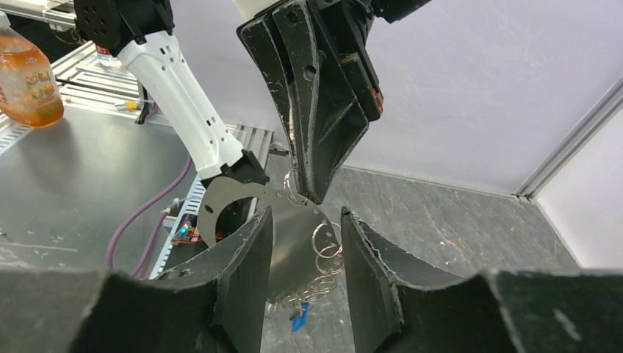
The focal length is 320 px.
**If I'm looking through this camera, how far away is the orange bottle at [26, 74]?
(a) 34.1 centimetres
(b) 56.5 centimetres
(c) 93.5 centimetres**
b

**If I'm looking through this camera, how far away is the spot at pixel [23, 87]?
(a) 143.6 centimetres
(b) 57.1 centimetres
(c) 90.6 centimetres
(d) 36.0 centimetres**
b

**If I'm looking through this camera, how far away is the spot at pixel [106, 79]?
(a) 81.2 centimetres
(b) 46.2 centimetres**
a

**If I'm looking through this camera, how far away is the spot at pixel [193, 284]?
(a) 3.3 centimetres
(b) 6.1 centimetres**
b

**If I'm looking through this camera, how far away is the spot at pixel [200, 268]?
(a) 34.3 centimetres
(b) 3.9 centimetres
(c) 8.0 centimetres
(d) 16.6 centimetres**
c

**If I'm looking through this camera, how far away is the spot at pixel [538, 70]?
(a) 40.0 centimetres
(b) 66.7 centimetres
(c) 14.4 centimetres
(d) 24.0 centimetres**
b

